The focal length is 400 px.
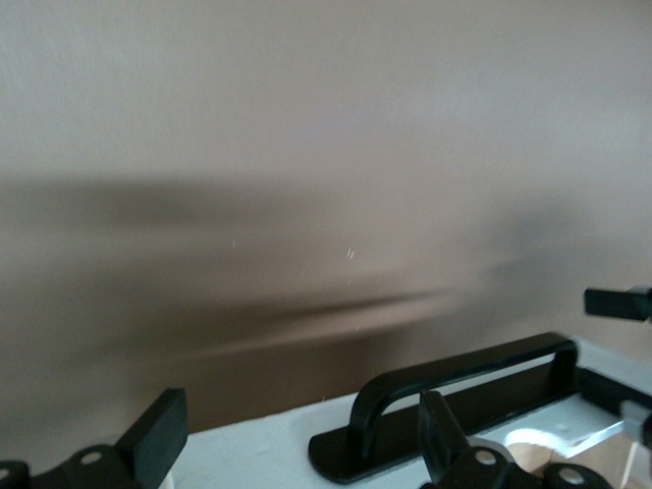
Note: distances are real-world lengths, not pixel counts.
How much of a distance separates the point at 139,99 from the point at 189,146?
0.037m

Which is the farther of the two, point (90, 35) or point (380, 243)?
point (380, 243)

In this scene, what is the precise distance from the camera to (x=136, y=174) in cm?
23.4

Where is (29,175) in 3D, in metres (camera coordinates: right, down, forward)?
(-0.160, -0.039, 0.208)

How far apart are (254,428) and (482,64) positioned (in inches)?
13.52

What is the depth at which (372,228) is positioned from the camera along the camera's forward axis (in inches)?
13.22

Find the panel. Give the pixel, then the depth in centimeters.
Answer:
(255, 454), 22.2 centimeters

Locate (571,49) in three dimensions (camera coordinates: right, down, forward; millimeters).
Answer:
(246, -203, 398)

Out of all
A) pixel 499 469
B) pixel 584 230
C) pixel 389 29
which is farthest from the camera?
pixel 584 230

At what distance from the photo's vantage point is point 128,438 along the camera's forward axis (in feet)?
0.378

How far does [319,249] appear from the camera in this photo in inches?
12.37

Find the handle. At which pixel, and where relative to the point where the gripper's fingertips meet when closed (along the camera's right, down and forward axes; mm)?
(458, 372), offset (87, 11, 69)

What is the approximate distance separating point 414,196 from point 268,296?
0.504 feet

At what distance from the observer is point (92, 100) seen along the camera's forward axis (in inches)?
8.39

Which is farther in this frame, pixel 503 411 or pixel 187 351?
pixel 187 351

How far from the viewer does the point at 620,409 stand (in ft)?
0.860

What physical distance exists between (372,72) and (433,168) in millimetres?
102

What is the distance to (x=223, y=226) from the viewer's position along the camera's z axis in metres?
0.270

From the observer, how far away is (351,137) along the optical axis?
0.301 m
